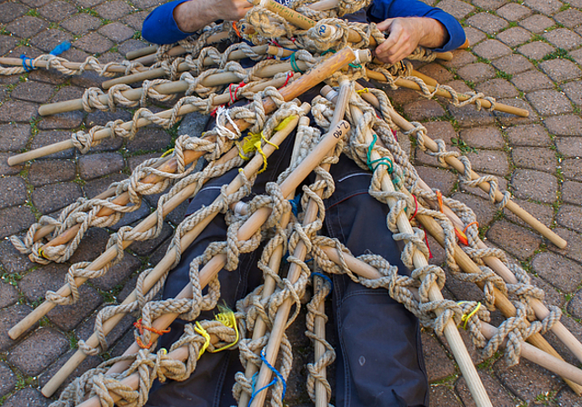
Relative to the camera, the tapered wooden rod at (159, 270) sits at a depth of 37.5 in.
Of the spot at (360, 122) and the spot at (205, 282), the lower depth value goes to the spot at (205, 282).
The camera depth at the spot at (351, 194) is 40.3 in.
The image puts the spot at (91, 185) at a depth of 48.3 in.
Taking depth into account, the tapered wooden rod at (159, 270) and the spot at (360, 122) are 18.3 in apart.
